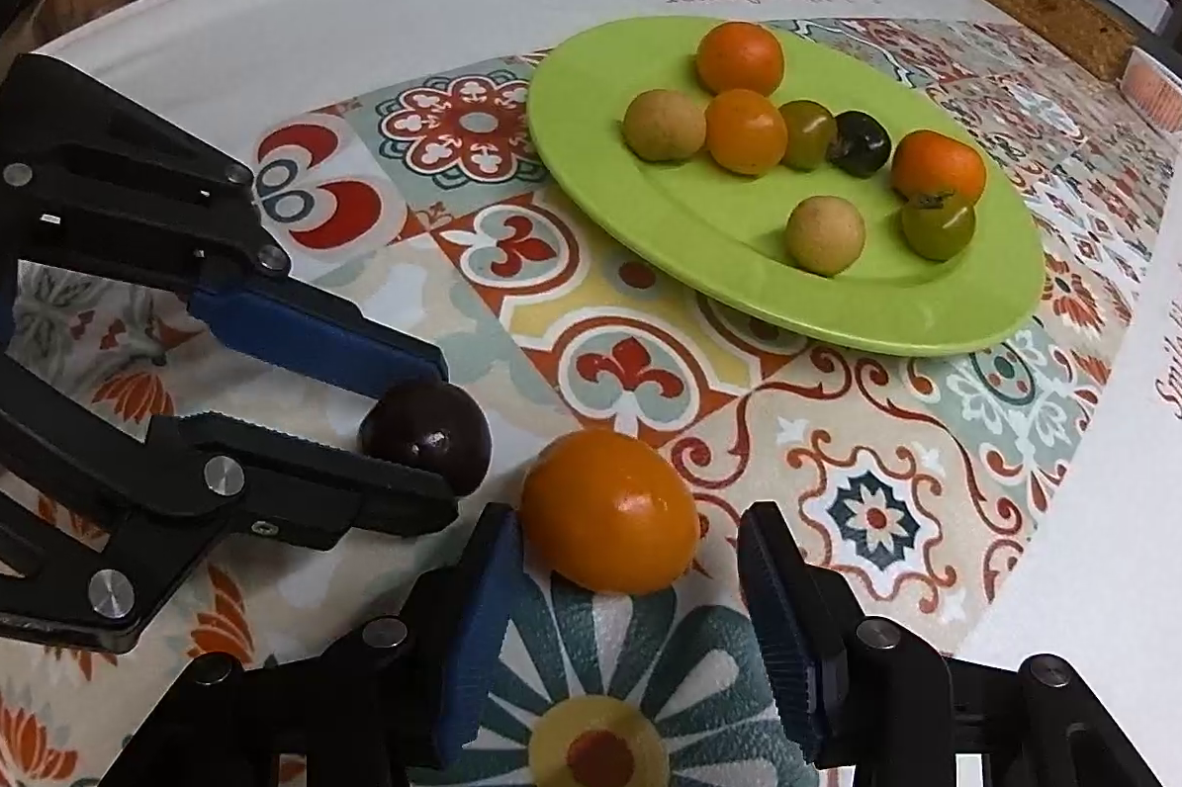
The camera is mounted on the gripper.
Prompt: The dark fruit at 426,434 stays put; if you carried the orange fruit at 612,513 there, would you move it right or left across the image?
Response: Left

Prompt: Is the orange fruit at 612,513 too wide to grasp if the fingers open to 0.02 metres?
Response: Yes

